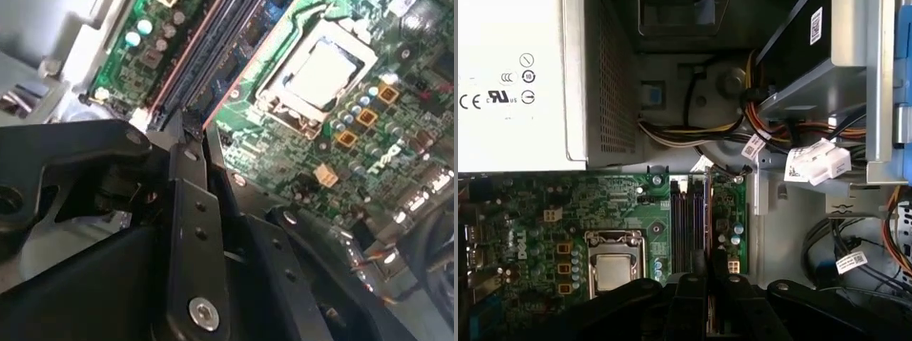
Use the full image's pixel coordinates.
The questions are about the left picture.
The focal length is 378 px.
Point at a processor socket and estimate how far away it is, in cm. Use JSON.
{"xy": [319, 68], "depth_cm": 22.9}
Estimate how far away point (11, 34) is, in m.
0.24
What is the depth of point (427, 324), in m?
0.23
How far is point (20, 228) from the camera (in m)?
0.07
